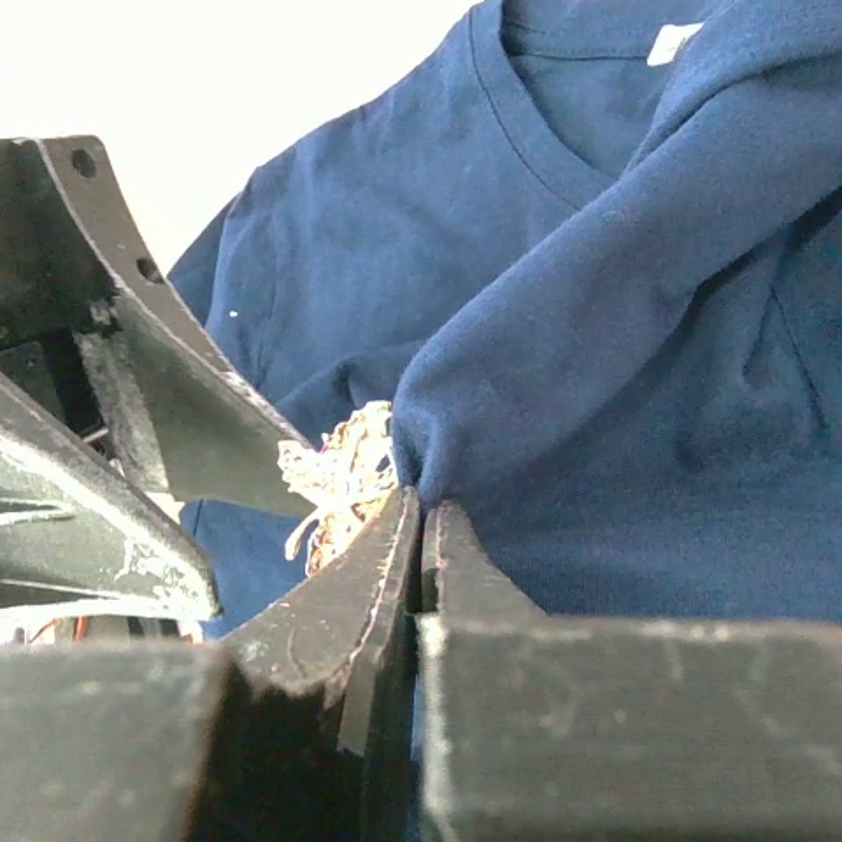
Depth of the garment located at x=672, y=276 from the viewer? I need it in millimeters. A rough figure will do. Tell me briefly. Close to 162 mm.
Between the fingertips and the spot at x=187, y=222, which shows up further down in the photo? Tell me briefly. The fingertips are further down in the photo.
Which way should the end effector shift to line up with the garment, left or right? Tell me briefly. Right.
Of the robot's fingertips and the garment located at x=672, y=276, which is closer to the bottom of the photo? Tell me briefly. The robot's fingertips are closer to the bottom edge than the garment located at x=672, y=276.
